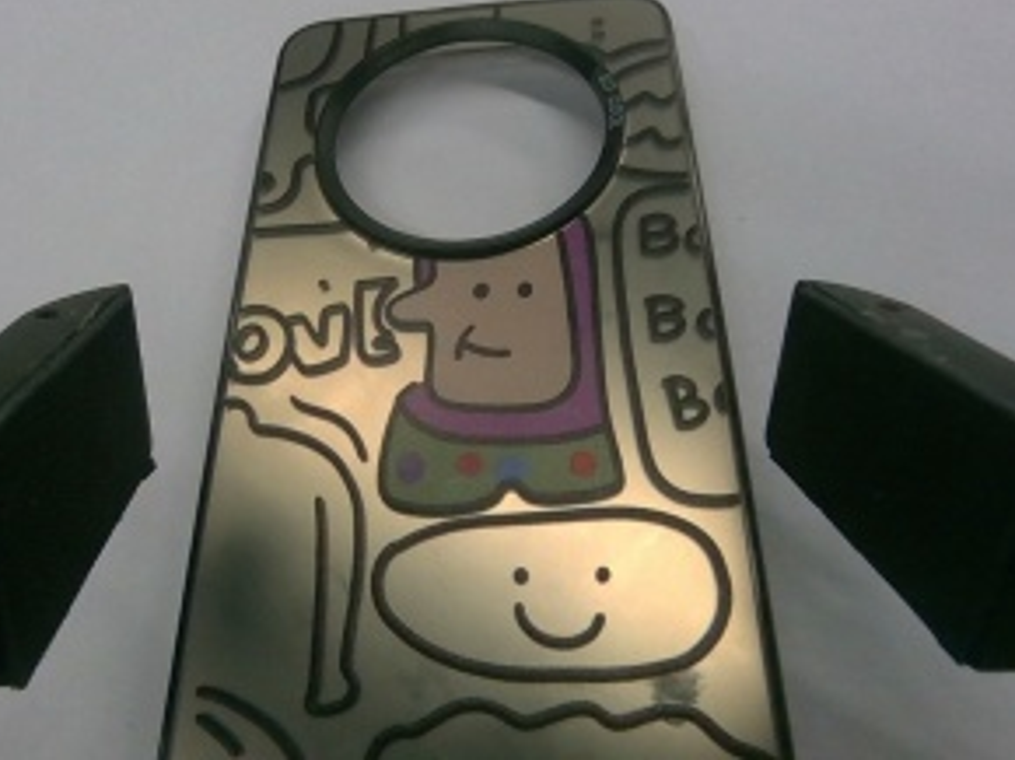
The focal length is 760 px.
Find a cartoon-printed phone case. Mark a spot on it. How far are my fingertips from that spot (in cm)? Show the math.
Where the fingertips would meet: pixel (465, 383), depth ~ 11.2 cm
Cartoon-printed phone case: pixel (474, 593), depth ~ 10.1 cm
Forward = object depth - fingertip depth = 10.1 - 11.2 = -1.1 cm
Right of the fingertips ~ 0.0 cm
Down from the fingertips ~ 2.7 cm
Distance = sqrt(forward**2 + right**2 + down**2) = sqrt((-1.1)**2 + 0.0**2 + 2.7**2) = 2.9 cm
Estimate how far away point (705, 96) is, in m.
0.148
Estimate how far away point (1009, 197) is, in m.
0.127
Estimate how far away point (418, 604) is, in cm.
10.2
